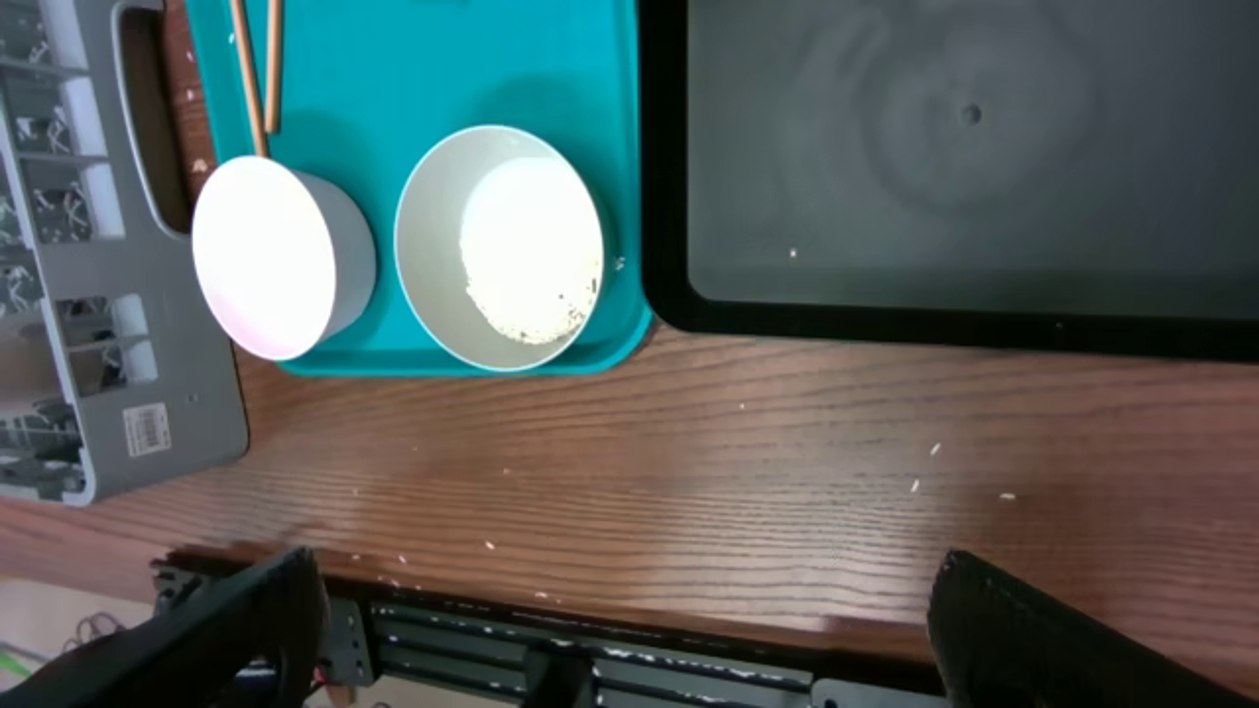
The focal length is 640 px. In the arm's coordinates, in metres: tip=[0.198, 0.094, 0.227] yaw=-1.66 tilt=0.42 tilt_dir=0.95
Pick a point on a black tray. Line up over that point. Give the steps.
Black tray: at (1065, 238)
Where the gripper would land: (800, 331)
Error right in the picture ≈ 0.102 m
Error up in the picture ≈ 0.044 m
Picture right, in the arm's axes = (cos(yaw), sin(yaw)) = (cos(-1.66), sin(-1.66)) = (-0.089, -0.996)
Picture up, in the arm's axes = (-sin(yaw), cos(yaw)) = (0.996, -0.089)
Move = error right · picture right + error up · picture up = 0.102 · (-0.089, -0.996) + 0.044 · (0.996, -0.089) = (0.035, -0.106) m
New position = tip + move = (0.198, 0.094) + (0.035, -0.106) = (0.233, -0.012) m
Distance to move = √(0.035² + (-0.106)²) = 0.112 m
Lined up before moving (within 0.02 m)? 0.112 ≥ 0.02, so no
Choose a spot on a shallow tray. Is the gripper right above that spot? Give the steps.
Shallow tray: at (408, 69)
Where the gripper would land: (800, 331)
Error right in the picture ≈ -0.229 m
Error up in the picture ≈ 0.132 m
Picture right, in the arm's axes = (cos(yaw), sin(yaw)) = (cos(-1.66), sin(-1.66)) = (-0.089, -0.996)
Picture up, in the arm's axes = (-sin(yaw), cos(yaw)) = (0.996, -0.089)
Move = error right · picture right + error up · picture up = -0.229 · (-0.089, -0.996) + 0.132 · (0.996, -0.089) = (0.152, 0.216) m
New position = tip + move = (0.198, 0.094) + (0.152, 0.216) = (0.350, 0.310) m
Distance to move = √(0.152² + 0.216²) = 0.264 m
Lined up (within 0.02 m)? 0.264 ≥ 0.02, so no
